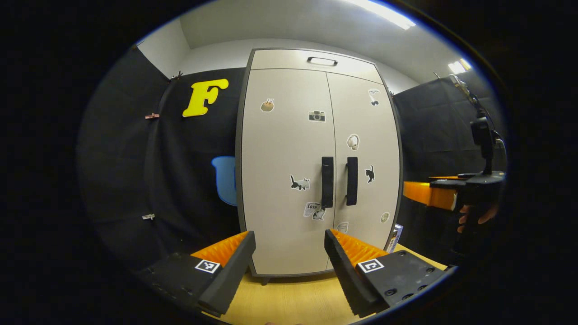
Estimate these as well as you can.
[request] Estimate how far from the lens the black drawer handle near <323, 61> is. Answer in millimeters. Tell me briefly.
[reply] The range from the camera to the black drawer handle near <323, 61> is 396 mm.
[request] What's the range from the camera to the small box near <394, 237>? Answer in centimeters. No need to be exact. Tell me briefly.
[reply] The range from the camera to the small box near <394, 237> is 45 cm.
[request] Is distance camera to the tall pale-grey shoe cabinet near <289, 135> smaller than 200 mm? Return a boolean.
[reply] false
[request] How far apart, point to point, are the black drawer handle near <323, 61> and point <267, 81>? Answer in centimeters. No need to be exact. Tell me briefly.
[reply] Point <267, 81> lies at a distance from the black drawer handle near <323, 61> of about 24 cm.
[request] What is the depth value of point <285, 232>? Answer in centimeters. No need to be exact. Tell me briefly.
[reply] Point <285, 232> sits 38 cm from the camera.
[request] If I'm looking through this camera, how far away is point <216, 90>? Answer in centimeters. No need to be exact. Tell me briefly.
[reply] In camera coordinates, point <216, 90> has a depth of 73 cm.
